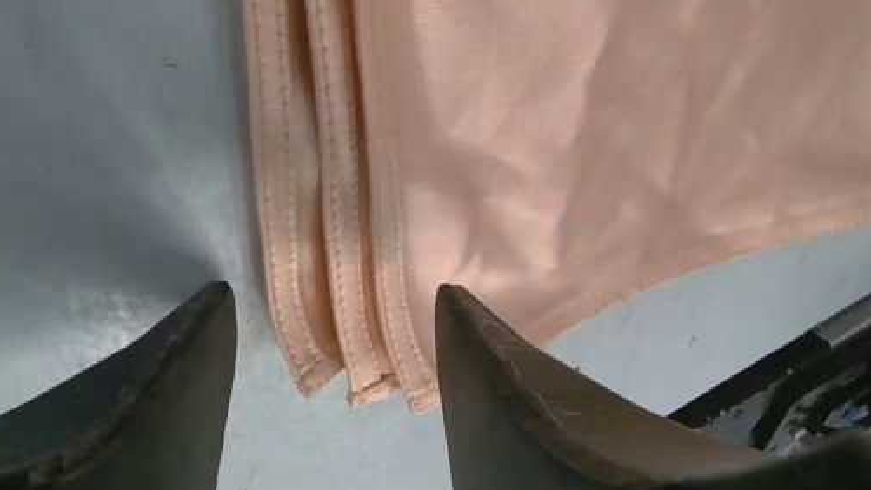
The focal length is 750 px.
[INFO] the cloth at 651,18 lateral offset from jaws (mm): 70 right
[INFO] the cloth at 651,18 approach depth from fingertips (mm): 53
